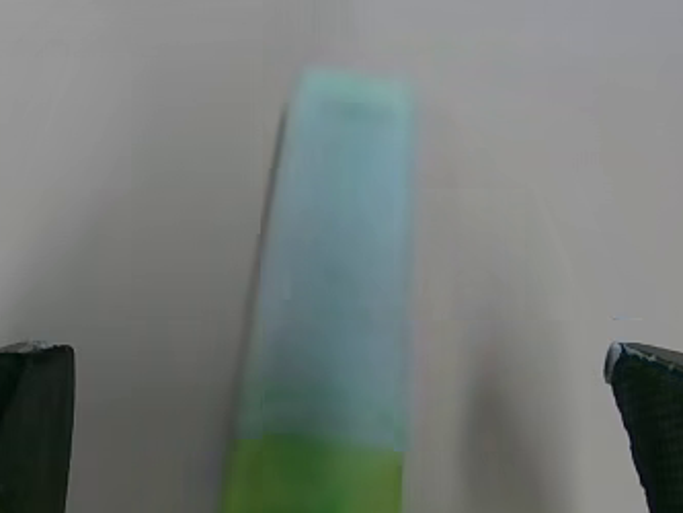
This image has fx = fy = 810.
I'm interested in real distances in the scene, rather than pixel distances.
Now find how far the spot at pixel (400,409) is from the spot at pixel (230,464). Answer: roughly 0.028 m
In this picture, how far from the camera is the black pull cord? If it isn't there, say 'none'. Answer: none
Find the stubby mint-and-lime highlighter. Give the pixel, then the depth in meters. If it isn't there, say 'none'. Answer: (327,503), 0.116 m
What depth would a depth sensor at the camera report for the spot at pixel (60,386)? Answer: roughly 0.088 m
